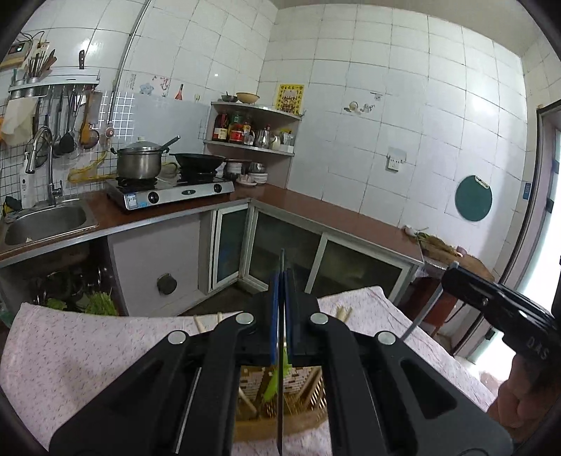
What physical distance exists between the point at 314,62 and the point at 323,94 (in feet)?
1.158

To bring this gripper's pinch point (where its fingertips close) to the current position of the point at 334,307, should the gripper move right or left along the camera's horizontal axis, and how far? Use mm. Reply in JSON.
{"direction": "right", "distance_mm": 145}

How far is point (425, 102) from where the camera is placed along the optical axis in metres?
1.160

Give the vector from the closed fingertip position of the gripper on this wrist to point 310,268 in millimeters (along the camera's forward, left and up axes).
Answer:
(1164, -184, -239)

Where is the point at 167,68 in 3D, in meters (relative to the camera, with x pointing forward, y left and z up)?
(1.008, 0.750, 1.031)

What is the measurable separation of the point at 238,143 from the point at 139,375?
1.673 m

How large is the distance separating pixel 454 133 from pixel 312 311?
5.813 ft

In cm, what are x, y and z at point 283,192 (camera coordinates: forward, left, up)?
(174.1, -2.2, 25.2)

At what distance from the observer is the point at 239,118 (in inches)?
61.77

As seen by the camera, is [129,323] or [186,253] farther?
[186,253]

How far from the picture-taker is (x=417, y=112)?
121.7 cm

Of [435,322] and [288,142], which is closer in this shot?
[435,322]

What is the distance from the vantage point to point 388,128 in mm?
1363

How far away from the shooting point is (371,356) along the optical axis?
0.203 ft

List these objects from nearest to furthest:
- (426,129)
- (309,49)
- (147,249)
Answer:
(147,249) → (426,129) → (309,49)

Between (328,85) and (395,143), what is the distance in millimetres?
732

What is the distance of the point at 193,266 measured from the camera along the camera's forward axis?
1227 millimetres

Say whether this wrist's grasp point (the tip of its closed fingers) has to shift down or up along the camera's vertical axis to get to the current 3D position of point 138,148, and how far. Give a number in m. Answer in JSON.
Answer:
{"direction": "up", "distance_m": 0.379}

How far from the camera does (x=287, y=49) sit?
1.578m

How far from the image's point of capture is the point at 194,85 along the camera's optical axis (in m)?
1.263

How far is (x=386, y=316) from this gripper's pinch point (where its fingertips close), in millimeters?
546

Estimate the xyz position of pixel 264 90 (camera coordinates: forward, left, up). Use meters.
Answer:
(1.790, 0.151, 1.280)

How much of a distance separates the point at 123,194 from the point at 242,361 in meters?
0.938

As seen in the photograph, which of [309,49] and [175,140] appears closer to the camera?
[175,140]

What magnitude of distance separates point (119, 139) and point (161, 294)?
0.955 m

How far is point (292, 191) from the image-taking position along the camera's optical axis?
1845mm

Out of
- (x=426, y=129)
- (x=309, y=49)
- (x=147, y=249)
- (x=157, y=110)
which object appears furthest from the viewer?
(x=309, y=49)
